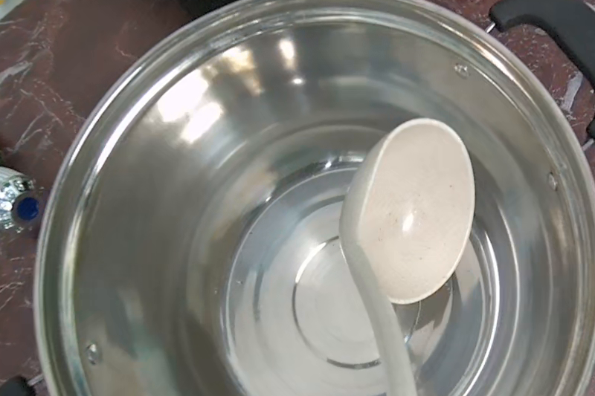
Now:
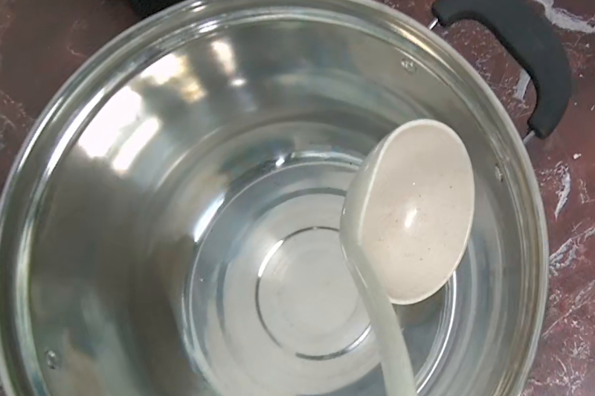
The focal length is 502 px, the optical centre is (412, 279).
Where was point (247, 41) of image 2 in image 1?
[307, 40]
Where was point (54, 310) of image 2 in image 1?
[97, 304]
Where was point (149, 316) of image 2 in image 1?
[188, 316]
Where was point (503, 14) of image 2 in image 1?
[563, 19]
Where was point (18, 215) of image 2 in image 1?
[67, 206]
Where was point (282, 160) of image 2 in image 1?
[330, 163]
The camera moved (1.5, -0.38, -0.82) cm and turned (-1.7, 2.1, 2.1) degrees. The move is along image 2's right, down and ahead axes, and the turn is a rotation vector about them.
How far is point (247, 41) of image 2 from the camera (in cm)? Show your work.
In image 1: (307, 40)
Lens distortion: small, but non-square pixels can throw off triangulation
Depth by eye ≈ 26.7 cm
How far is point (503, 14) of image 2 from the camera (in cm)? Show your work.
In image 1: (563, 19)
Lens distortion: small, but non-square pixels can throw off triangulation
Depth by eye ≈ 24.8 cm
